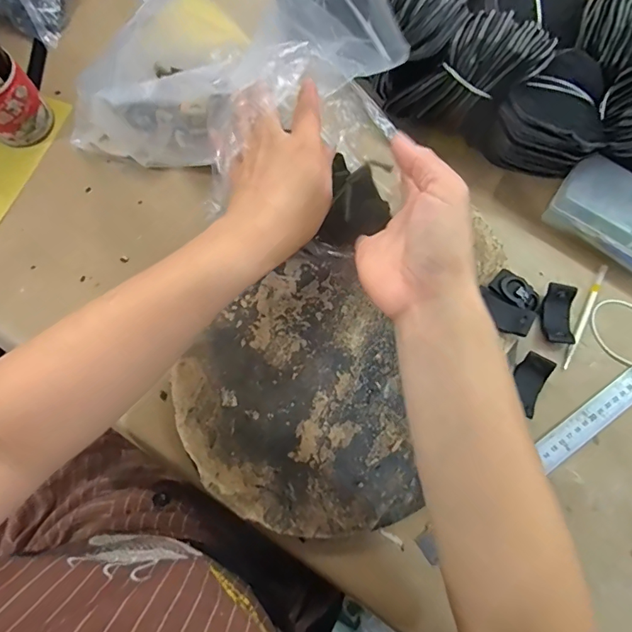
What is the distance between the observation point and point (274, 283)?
16.15 inches

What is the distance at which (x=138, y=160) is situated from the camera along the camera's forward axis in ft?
1.457

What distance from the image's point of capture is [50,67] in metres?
0.492

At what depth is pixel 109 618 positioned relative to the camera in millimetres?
216

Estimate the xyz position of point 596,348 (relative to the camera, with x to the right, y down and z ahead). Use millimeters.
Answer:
(265, 31, 411)

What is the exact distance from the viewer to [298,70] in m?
0.318

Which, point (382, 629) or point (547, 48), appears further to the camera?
point (382, 629)

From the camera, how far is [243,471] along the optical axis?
0.360 metres

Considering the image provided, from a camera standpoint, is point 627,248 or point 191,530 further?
point 627,248

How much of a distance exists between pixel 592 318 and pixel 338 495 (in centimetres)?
29.4

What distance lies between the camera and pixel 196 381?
1.238 ft

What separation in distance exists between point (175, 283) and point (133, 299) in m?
0.028

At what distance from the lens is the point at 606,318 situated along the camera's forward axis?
0.419m

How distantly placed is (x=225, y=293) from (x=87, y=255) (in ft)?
0.748

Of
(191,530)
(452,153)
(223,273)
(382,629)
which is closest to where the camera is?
(223,273)

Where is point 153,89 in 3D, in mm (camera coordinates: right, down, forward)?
(-169, -235, 451)

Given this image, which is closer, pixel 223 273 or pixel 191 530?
pixel 223 273

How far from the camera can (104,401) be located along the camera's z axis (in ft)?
0.924

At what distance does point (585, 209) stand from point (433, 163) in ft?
0.824

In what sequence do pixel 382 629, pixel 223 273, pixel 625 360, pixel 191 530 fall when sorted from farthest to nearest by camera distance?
pixel 382 629
pixel 625 360
pixel 191 530
pixel 223 273

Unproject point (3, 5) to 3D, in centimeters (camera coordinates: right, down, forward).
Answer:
(-34.3, -34.0, 47.6)

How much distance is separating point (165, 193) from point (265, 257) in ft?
0.710

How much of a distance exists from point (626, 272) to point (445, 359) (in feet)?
1.024
